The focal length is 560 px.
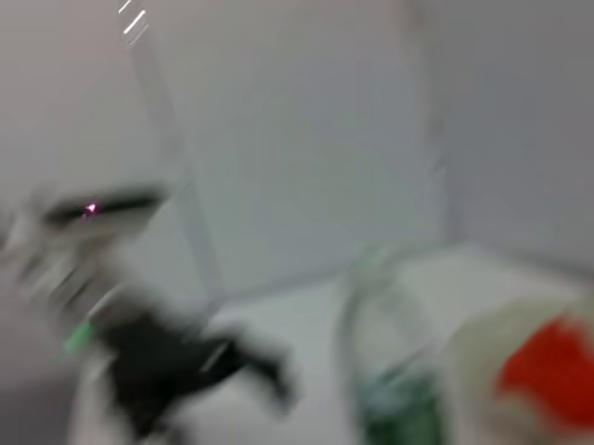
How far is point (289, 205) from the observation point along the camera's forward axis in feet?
2.757

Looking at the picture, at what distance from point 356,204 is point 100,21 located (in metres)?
0.434

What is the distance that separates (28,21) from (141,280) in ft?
1.194

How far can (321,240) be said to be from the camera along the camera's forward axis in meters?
0.868

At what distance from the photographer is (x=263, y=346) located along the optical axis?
626mm

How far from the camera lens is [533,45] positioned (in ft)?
2.238

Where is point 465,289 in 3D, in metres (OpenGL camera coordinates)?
(0.197, -0.080, -0.685)

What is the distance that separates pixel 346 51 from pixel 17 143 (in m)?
0.458

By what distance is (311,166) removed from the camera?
32.85 inches

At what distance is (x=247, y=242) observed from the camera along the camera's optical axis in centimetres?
83.8

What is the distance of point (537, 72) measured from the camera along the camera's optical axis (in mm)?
690

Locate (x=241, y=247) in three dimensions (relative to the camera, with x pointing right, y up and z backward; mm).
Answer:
(-92, -35, -837)

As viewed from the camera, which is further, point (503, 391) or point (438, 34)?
point (438, 34)

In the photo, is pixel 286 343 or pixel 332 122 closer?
pixel 286 343

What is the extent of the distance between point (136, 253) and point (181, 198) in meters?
0.100

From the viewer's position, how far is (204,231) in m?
0.817

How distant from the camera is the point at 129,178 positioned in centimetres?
77.1

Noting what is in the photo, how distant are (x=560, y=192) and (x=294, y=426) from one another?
47.3 centimetres

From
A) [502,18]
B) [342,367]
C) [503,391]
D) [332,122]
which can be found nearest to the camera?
[503,391]

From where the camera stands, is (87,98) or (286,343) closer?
(286,343)

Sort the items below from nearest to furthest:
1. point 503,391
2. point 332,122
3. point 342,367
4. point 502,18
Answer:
point 503,391, point 342,367, point 502,18, point 332,122

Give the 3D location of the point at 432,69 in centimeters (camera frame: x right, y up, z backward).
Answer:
(19.3, 23.2, -84.6)
